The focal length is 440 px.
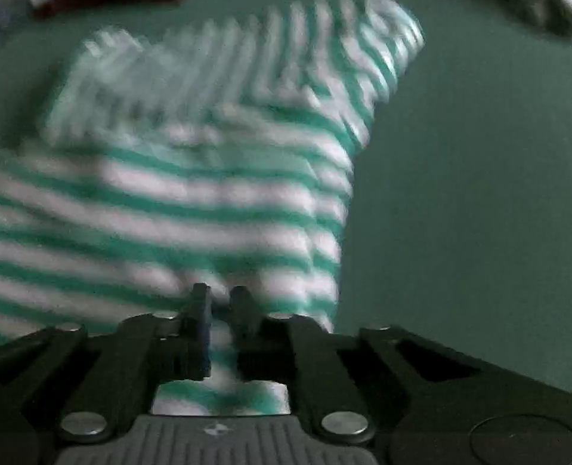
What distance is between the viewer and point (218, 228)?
198 mm

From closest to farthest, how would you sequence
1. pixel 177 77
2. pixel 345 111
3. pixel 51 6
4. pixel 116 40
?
pixel 345 111 → pixel 177 77 → pixel 116 40 → pixel 51 6

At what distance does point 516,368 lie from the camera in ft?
0.561

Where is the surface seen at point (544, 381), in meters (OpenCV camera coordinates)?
(0.115, 0.067, 0.164)

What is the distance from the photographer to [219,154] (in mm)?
221

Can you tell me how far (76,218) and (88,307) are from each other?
0.045m

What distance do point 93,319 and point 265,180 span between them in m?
0.103

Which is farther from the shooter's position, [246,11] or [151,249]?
[246,11]

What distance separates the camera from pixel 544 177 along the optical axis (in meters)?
0.232

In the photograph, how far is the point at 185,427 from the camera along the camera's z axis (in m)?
0.056

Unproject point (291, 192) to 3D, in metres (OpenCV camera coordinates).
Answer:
(0.003, -0.019, 0.209)

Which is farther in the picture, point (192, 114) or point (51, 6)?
point (51, 6)

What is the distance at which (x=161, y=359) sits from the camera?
0.088 meters

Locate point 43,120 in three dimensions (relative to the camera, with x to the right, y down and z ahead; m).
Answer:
(-0.178, -0.081, 0.286)

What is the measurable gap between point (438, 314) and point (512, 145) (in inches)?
5.08

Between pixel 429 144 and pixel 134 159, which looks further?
pixel 429 144

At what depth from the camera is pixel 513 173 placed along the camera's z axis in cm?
23.8

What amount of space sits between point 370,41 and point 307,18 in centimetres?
6.1

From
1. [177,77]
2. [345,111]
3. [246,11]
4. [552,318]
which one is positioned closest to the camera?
[552,318]

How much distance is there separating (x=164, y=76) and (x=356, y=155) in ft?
0.485

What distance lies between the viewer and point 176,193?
0.205 metres

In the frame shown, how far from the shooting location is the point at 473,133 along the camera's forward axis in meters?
0.263

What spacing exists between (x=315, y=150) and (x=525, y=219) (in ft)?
0.398
